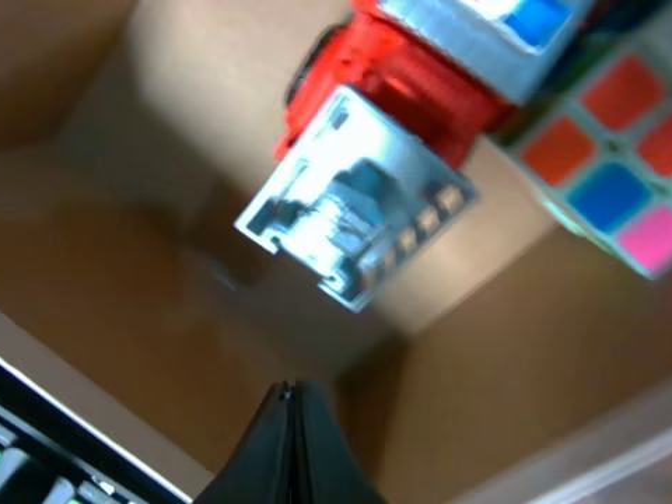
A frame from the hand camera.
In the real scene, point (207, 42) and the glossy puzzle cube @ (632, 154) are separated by 14.8 cm, point to point.
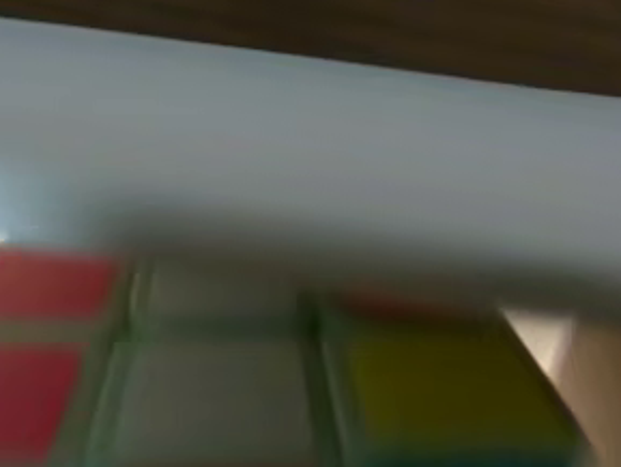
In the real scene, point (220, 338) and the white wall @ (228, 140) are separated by 3.7 cm, point to point.
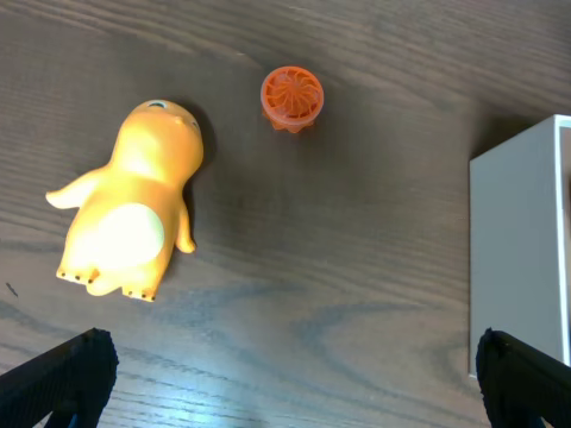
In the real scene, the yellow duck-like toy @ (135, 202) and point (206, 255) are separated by 8.0 cm, point to point.
